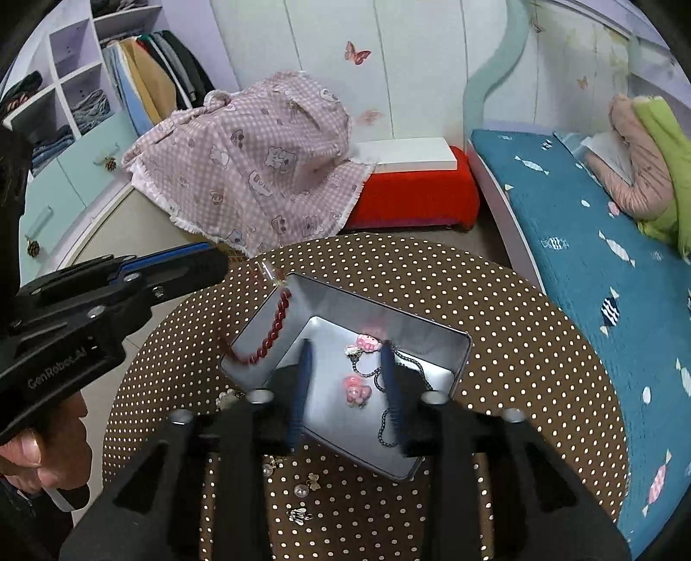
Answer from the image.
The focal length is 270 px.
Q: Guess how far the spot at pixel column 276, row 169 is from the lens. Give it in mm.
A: about 795 mm
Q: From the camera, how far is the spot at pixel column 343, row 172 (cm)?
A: about 109.0 cm
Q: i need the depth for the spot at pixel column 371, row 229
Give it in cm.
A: about 132.6 cm
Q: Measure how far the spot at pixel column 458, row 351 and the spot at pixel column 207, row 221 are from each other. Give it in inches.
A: about 34.4 in
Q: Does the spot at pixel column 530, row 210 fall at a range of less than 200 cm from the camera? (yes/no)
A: yes
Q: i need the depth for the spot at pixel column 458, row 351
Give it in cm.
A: about 15.8 cm
